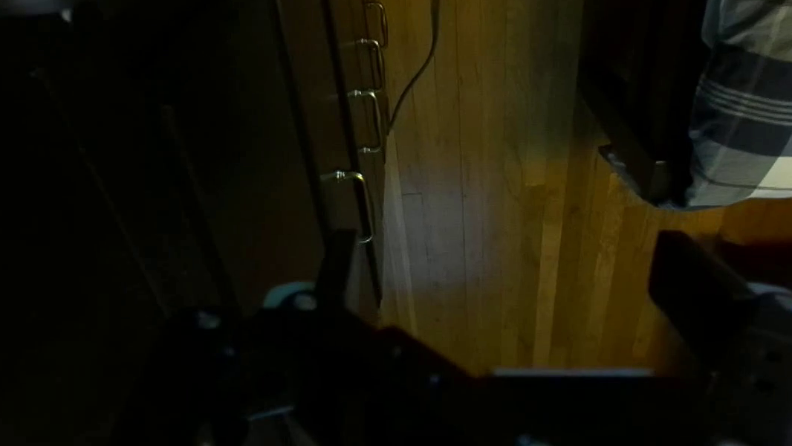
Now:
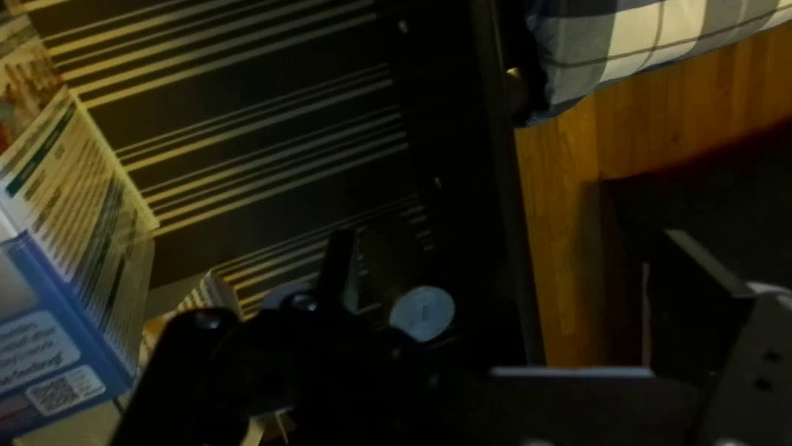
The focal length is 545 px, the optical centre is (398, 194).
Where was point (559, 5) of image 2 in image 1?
[724, 135]
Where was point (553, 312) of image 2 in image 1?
[629, 336]
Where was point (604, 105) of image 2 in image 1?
hidden
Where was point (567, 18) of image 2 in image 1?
[729, 147]
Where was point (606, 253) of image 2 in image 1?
hidden
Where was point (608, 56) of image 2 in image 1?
[759, 186]
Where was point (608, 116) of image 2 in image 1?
hidden
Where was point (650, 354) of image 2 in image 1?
hidden
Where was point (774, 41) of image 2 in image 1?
out of view
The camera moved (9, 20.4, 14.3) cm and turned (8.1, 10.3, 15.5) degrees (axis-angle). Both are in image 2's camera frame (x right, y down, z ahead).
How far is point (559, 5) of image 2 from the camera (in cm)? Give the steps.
Match in image 1: (724, 135)
Lens distortion: small
Without the rotation = (724, 135) rotated by (-8.1, -10.3, -15.5) degrees = (586, 149)
Disparity in y = 149 - 5 = 144 px
Pixels from centre = 149 - 194 = -45 px
Depth = (focal length * move down - pixels from centre * move ahead) / disparity = (545 * 20.4 - (-45) * 14.3) / 144 = (11118 - (-643.5)) / 144 = 11761.5 / 144 = 81.7 cm
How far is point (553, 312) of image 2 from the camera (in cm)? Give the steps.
Match in image 1: (629, 336)
Lens distortion: small
Without the rotation = (629, 336) rotated by (-8.1, -10.3, -15.5) degrees = (566, 355)
Disparity in y = 355 - 312 = 43 px
Pixels from centre = 355 - 194 = 161 px
Depth = (focal length * move down - pixels from centre * move ahead) / disparity = (545 * 20.4 - 161 * 14.3) / 43 = (11118 - 2302.3) / 43 = 8815.7 / 43 = 205.0 cm
